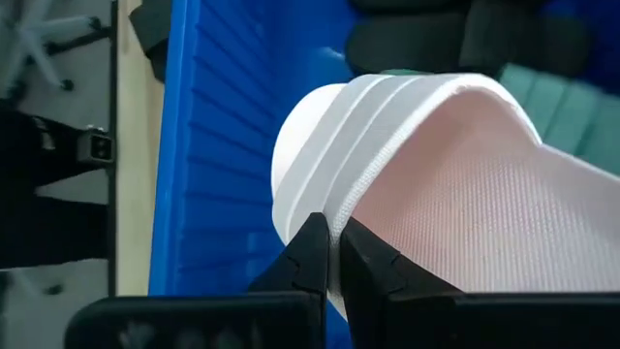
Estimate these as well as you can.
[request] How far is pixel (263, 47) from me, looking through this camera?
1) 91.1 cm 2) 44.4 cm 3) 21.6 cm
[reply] 2)
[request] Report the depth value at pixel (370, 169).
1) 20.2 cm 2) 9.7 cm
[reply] 2)
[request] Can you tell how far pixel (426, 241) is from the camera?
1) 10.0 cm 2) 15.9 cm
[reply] 2)
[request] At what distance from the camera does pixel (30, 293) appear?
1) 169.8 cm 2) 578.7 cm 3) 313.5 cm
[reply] 1)
